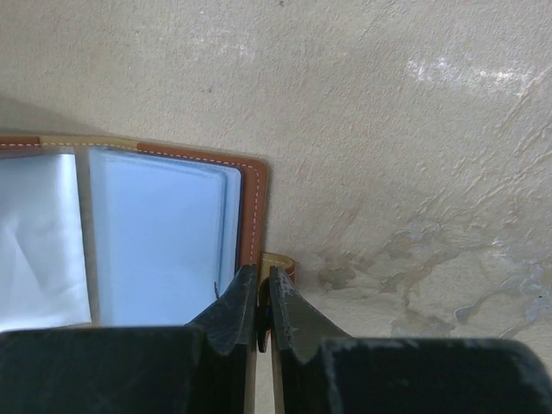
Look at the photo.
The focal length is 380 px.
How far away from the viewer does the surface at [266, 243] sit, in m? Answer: 0.167
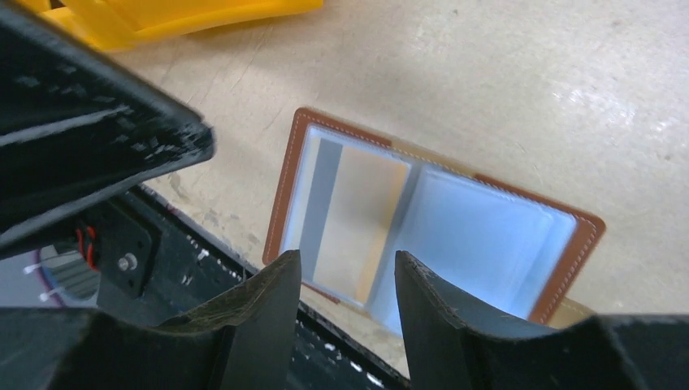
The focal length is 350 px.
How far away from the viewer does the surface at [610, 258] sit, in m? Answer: 0.155
